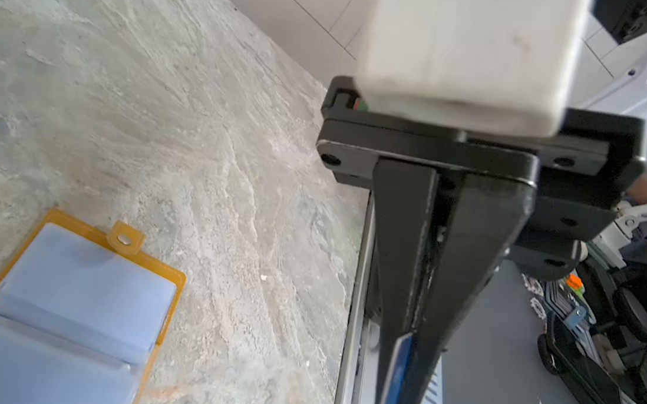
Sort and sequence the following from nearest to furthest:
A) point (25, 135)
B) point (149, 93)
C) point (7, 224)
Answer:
point (7, 224), point (25, 135), point (149, 93)

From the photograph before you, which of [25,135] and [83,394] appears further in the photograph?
[25,135]

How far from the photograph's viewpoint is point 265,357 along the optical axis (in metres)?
0.328

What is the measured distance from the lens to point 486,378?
50.5cm

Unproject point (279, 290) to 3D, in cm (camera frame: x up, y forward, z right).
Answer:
(-7.9, 37.5, -4.3)

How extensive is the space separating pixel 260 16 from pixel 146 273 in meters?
0.521

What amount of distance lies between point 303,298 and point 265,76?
1.045 ft

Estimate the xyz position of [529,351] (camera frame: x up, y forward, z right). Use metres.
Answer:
(-0.223, 0.619, 0.325)

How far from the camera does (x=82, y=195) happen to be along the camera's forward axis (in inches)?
12.00

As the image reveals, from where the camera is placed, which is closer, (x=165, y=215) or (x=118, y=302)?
(x=118, y=302)

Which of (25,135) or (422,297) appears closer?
(422,297)

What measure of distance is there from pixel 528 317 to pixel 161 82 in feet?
2.176

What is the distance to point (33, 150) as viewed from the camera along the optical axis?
30.0 centimetres

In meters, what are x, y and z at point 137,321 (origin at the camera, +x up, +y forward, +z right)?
(-0.078, 0.273, -0.130)

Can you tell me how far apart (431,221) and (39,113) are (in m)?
0.332

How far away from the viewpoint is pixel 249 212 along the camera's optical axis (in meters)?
0.405

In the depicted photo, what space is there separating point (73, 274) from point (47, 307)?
26mm

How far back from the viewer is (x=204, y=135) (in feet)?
1.391

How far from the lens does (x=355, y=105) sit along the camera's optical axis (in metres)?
0.140

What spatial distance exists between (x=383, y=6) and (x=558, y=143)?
3.37 inches

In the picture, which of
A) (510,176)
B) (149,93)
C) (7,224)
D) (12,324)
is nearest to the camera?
(510,176)

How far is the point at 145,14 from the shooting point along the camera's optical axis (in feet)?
1.546

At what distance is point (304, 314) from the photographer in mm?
379
